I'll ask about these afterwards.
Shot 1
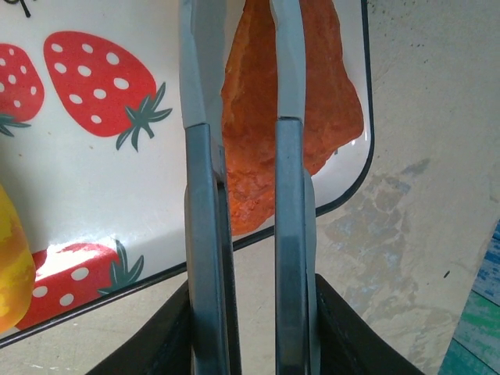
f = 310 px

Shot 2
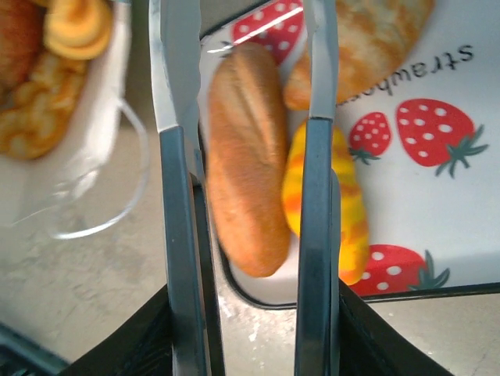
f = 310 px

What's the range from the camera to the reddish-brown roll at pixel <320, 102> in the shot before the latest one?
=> 14.4 cm
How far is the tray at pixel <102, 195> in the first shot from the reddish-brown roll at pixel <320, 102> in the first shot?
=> 13.0 cm
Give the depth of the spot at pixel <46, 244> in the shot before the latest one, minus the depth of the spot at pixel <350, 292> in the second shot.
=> 8.8 cm
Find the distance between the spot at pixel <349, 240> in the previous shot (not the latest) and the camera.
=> 26.4 cm
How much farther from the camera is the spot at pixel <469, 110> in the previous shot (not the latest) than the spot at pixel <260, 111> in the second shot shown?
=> 3.8 cm
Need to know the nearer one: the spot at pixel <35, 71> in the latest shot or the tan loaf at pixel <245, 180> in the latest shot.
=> the tan loaf at pixel <245, 180> in the latest shot
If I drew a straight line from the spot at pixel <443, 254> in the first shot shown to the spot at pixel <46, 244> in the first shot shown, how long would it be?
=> 35.8 cm
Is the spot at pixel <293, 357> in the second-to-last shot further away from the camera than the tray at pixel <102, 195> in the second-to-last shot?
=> no
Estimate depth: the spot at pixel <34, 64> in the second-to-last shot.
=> 14.6 cm
